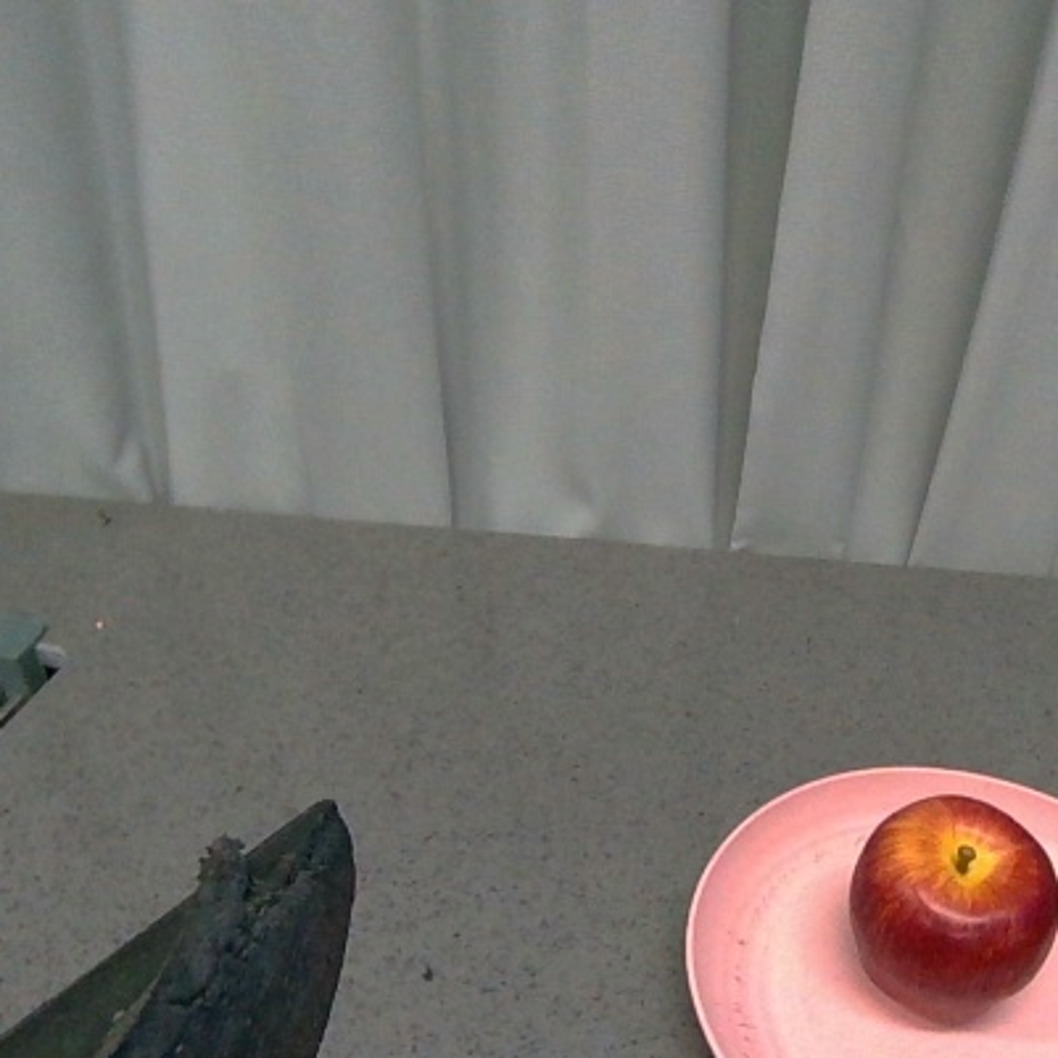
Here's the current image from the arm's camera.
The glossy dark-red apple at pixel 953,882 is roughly 77 mm across.
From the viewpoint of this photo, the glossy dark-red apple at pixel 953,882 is 388 mm away.
